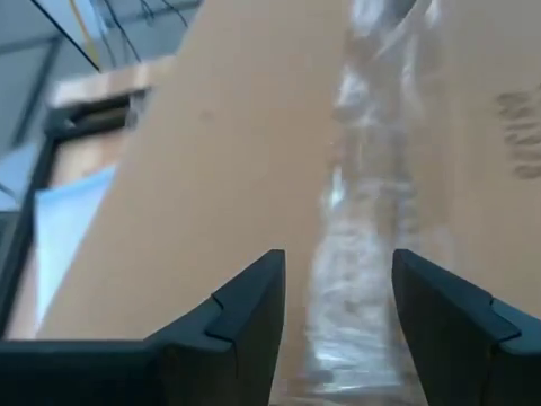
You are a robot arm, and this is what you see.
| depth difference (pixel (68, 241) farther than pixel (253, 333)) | 46.6 centimetres |
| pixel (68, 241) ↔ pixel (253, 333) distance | 54.2 centimetres |
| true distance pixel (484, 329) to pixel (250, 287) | 4.6 centimetres |
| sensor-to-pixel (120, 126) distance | 66.1 centimetres |
